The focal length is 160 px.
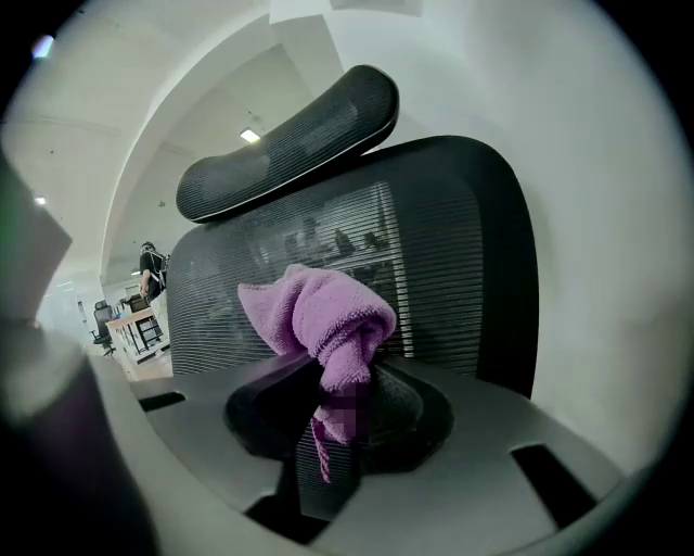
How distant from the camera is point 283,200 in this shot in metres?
0.195

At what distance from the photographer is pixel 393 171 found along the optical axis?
15.3 cm

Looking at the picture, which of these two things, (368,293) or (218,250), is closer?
(368,293)

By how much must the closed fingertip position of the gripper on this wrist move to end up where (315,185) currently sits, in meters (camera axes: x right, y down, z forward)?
(-0.031, -0.162, 0.078)

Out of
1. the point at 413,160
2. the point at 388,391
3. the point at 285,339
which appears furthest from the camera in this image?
the point at 413,160

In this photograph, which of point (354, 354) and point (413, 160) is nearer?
point (354, 354)

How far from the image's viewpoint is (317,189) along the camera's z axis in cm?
18.2

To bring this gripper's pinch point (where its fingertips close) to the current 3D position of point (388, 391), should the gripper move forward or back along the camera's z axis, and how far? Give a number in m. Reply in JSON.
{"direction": "back", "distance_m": 0.036}

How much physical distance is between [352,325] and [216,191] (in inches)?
11.84

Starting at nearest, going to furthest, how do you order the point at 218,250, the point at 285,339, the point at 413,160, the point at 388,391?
the point at 388,391, the point at 285,339, the point at 413,160, the point at 218,250

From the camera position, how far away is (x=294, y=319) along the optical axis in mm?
104

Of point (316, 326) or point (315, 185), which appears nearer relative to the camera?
point (316, 326)

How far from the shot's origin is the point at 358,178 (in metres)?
0.166

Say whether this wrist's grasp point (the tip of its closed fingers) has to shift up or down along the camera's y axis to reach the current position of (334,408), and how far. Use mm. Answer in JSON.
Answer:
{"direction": "down", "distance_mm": 25}

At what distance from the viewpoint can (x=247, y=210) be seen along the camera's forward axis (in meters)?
0.209

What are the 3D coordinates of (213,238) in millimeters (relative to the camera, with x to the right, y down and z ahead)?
(-210, -56, 212)

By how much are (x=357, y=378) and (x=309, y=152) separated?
23.7 centimetres

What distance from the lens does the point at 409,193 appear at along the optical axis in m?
0.145

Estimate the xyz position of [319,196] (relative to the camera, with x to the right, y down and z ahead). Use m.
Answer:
(-0.032, -0.091, 0.179)

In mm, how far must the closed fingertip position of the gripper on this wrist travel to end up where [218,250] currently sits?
226

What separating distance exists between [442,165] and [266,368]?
0.727 ft

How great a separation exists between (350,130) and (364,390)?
24.2 cm

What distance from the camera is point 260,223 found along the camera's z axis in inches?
7.75

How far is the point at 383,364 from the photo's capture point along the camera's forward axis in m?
0.076

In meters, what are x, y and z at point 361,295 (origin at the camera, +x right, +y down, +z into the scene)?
(0.008, 0.012, 0.088)

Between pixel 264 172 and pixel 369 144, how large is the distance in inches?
5.84

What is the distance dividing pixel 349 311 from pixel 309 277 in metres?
0.039
